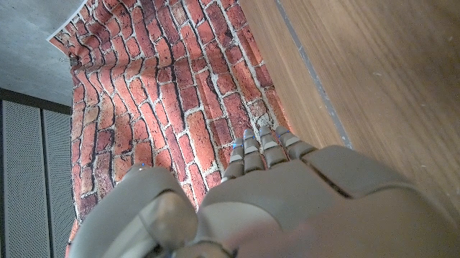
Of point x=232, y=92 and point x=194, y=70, point x=232, y=92 is lower.
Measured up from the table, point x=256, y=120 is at 9.7 cm.
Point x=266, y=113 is 5.8 cm above the table.
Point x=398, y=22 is 0.0 cm above the table.
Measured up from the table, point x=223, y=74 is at 14.4 cm.
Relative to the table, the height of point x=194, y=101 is 26.6 cm.
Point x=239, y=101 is 12.3 cm above the table.
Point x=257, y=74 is 3.2 cm above the table.
